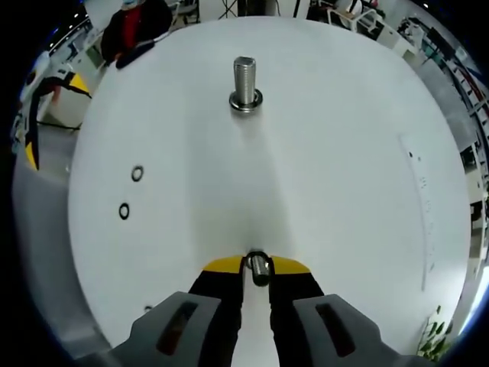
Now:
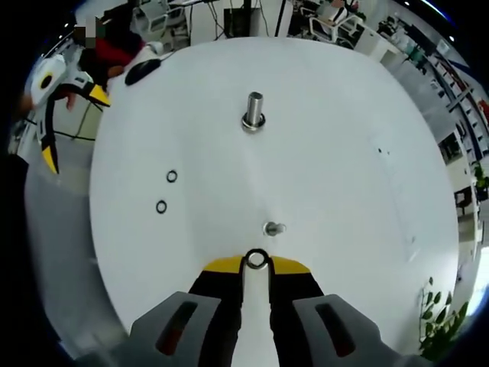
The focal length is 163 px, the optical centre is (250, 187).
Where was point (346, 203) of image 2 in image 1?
[368, 225]
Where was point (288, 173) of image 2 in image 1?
[291, 176]
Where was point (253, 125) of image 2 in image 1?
[245, 105]
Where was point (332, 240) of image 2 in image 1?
[342, 275]
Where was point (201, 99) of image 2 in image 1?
[189, 77]
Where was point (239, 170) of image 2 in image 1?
[220, 167]
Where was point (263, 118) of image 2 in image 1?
[259, 96]
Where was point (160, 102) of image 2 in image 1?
[145, 84]
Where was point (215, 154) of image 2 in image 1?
[192, 145]
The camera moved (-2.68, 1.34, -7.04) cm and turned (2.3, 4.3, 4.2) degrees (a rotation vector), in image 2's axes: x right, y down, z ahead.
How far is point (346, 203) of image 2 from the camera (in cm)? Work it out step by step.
Match in image 1: (368, 225)
Lens distortion: too large to triangulate
Depth ≈ 22.1 cm
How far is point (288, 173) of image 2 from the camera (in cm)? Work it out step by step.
Match in image 1: (291, 176)
Lens distortion: small
Corrected for the turn = (291, 176) rotated by (-2.3, -4.3, -4.2) degrees = (277, 180)
Disparity in x = 277 - 288 = -11 px
Pixels from centre = 277 - 250 = 27 px
Depth = (focal length · move right - pixels from centre · move ahead) / disparity = (163 · (-2.68) - 27 · (-7.04)) / (-11) = (-436.84 - (-190.08)) / (-11) = -246.76 / (-11) = 22.4 cm
